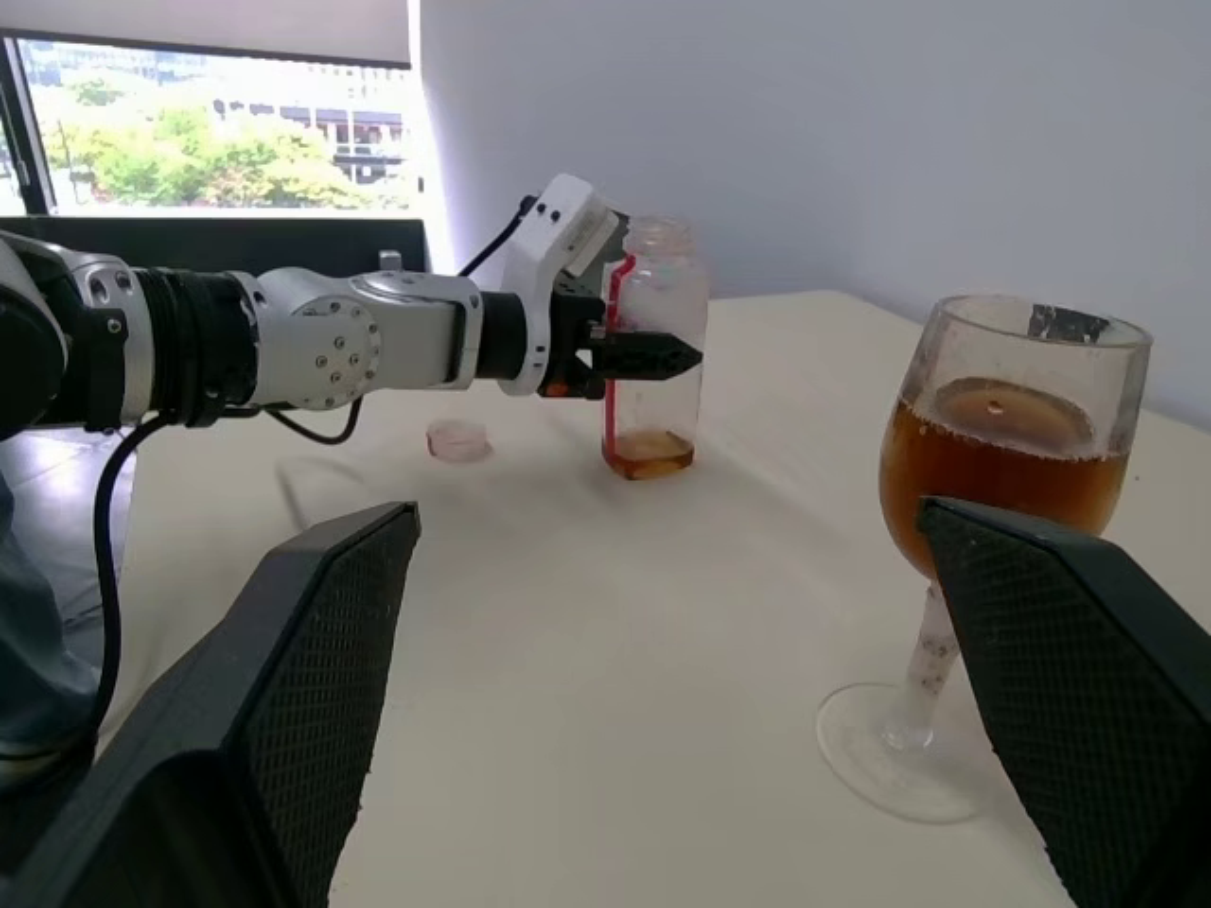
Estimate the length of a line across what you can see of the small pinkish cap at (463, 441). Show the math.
Physical span ≈ 4.4 cm
Edge pixels: (426, 441), (489, 441)
Span in the image = 489 - 426 = 63 px
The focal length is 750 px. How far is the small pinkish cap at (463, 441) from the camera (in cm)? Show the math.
Distance from the camera = focal length * physical span / span in the image = 750 * 4.4 / 63 = 52.4 cm
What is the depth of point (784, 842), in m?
0.272
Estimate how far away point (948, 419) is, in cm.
23.1
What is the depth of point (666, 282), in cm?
44.5
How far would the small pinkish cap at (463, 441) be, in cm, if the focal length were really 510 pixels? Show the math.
Distance from the camera = focal length * physical span / span in the image = 510 * 4.4 / 63 = 35.6 cm
